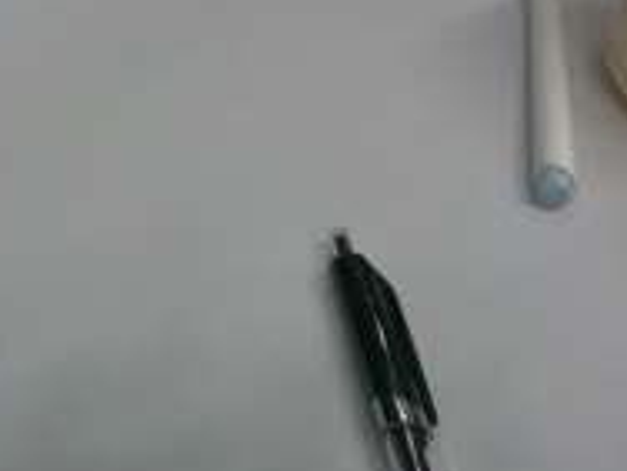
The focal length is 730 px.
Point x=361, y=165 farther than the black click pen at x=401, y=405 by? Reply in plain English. The additional distance from the camera to point x=361, y=165, beyond the black click pen at x=401, y=405, is 2.5in.
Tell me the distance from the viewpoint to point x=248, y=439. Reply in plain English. The range from the camera to point x=248, y=439 is 6.8in.
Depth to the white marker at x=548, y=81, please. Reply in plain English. The camera is separated from the white marker at x=548, y=81 by 10.5in.
